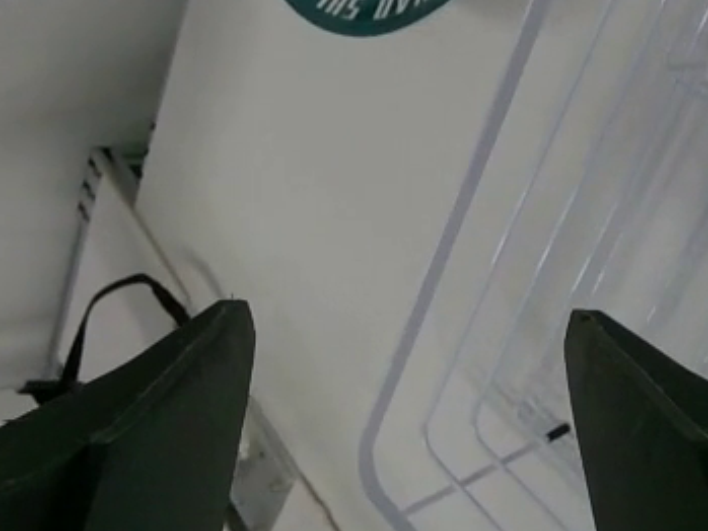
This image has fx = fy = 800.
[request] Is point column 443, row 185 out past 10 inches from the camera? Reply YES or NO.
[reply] YES
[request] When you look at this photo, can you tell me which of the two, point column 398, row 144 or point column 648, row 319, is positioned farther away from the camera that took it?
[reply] point column 398, row 144
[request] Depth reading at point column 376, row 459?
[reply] about 21.6 inches
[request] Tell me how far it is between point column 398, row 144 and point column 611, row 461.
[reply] about 15.5 inches
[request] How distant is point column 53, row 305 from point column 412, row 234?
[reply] about 25.3 inches
